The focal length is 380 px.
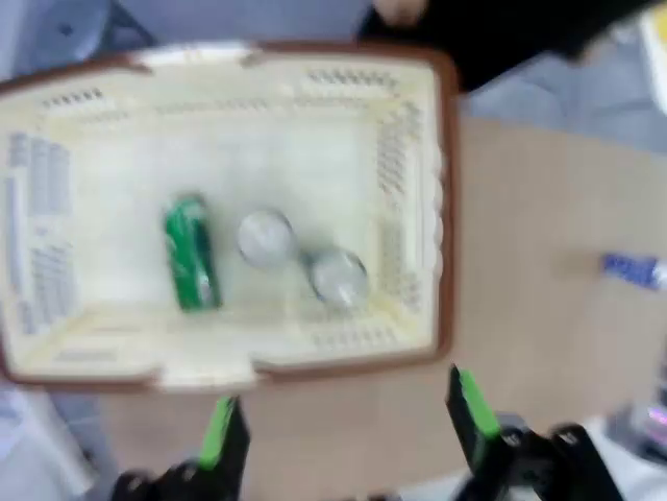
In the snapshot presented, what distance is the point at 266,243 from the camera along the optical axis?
31.4 centimetres

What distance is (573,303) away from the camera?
0.558m

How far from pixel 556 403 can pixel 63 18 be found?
157.8cm

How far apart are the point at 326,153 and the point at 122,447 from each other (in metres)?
0.499

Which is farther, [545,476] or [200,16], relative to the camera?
[200,16]

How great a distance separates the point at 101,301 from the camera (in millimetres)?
411

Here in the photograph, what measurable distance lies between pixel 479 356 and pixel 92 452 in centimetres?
173.2

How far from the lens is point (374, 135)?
16.31 inches

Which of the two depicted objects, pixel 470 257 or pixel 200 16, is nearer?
pixel 470 257

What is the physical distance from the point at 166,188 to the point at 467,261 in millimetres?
401

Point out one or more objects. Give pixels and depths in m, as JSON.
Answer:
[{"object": "green can", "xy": [190, 254], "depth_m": 0.379}]

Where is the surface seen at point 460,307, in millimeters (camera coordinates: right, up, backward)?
(177, -70, -510)

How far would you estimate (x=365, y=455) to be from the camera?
1.702 feet

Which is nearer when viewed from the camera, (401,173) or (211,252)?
(401,173)

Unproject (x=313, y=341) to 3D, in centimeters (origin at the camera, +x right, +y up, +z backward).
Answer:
(-1.8, -7.4, -32.5)

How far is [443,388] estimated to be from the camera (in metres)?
0.526

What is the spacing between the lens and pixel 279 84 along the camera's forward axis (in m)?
0.299

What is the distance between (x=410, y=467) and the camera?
1.773 feet
